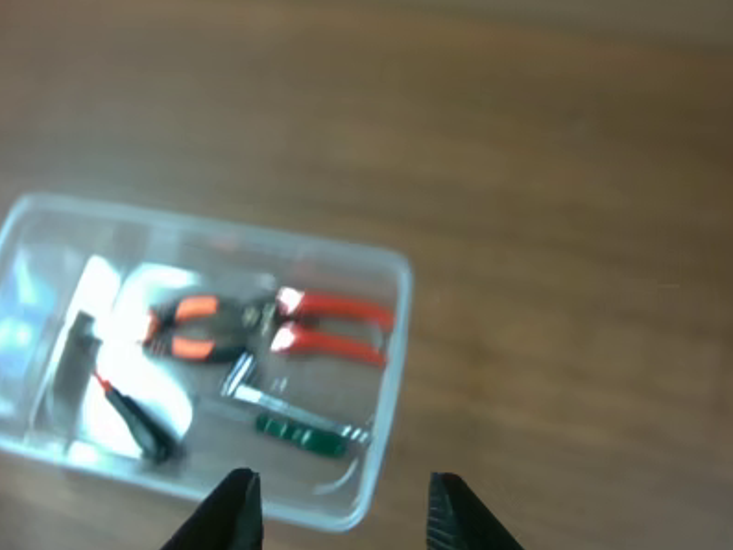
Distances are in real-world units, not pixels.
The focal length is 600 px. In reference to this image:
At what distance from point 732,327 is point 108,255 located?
1.717ft

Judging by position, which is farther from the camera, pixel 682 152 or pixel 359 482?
pixel 682 152

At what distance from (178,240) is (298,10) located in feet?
0.932

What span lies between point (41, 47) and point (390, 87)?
1.279 feet

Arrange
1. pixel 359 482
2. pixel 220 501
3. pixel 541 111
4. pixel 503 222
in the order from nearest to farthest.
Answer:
pixel 220 501, pixel 359 482, pixel 503 222, pixel 541 111

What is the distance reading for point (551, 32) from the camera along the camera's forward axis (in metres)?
0.594

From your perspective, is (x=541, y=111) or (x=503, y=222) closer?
(x=503, y=222)

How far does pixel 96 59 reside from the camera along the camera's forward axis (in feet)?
2.061

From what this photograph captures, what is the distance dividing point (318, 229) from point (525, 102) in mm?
229

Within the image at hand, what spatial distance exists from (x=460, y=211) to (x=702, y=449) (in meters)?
0.262

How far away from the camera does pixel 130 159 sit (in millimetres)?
579

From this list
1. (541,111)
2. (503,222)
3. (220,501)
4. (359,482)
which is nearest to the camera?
(220,501)

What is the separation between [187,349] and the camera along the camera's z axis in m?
0.491

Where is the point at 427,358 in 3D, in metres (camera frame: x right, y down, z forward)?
(0.049, 0.068, 0.488)

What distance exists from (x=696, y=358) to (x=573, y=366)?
94 millimetres

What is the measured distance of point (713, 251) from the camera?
0.502m

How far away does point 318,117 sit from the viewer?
58.0 cm

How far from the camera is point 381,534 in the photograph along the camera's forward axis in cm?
44.3

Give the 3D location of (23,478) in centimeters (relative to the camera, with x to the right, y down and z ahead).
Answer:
(-28.1, 16.7, 47.5)

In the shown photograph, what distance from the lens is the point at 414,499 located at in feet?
1.477

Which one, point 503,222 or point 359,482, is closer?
point 359,482

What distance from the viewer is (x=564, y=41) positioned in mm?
589

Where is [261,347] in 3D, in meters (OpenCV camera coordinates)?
(-0.088, 0.061, 0.497)
